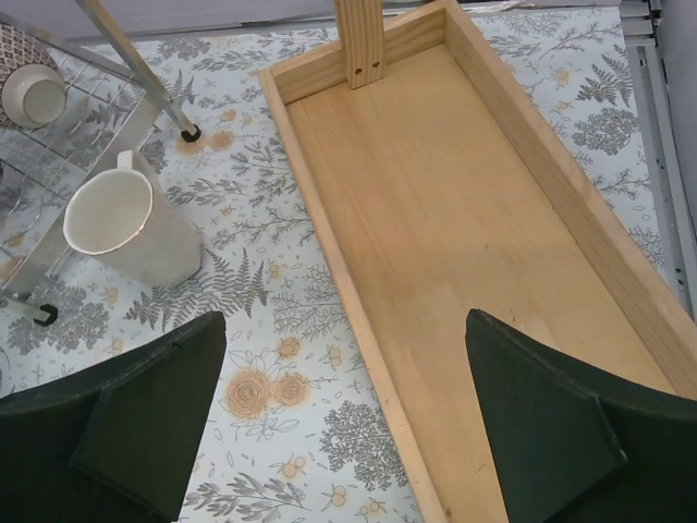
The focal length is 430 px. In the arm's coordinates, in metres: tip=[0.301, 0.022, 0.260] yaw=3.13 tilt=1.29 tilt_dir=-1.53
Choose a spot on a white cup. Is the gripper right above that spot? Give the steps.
White cup: at (122, 222)
Going straight down, the gripper lands at: (388, 394)
Gap right in the image: about -0.241 m
Gap up in the image: about 0.152 m
Image right, in the arm's axes = (cos(yaw), sin(yaw)) = (cos(3.13), sin(3.13)) = (-1.000, 0.012)
Image up, in the arm's axes = (-sin(yaw), cos(yaw)) = (-0.012, -1.000)
Move = gap right * image right + gap up * image up = -0.241 * (-1.000, 0.012) + 0.152 * (-0.012, -1.000) = (0.239, -0.155) m
Goal = tip + move = (0.301, 0.022) + (0.239, -0.155) = (0.540, -0.133) m
Distance to move = sqrt(0.239^2 + (-0.155)^2) = 0.285 m
Lined up (within 0.02 m)? 0.285 >= 0.02, so no
